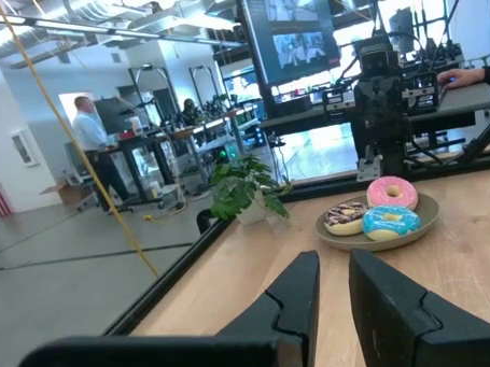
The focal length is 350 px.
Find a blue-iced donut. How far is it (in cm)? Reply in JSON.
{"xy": [389, 221], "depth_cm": 50.4}
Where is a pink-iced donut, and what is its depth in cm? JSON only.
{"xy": [392, 192], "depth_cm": 57.7}
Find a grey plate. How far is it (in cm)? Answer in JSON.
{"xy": [355, 241], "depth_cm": 52.5}
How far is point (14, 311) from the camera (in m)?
2.423
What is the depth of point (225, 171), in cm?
71.4
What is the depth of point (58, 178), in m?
4.980
